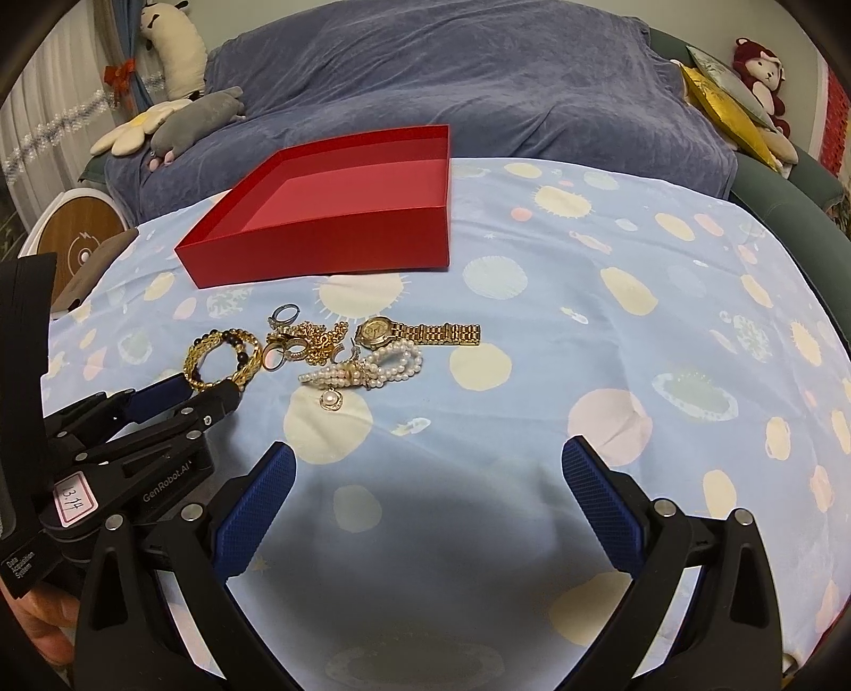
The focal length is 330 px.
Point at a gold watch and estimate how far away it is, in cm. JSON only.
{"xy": [376, 332], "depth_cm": 19.8}
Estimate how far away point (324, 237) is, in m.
0.21
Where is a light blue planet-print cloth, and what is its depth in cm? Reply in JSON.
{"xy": [430, 550], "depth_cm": 12.2}
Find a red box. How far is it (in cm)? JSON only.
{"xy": [356, 202], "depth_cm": 31.8}
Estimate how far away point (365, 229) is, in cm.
20.8
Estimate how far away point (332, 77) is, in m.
0.87
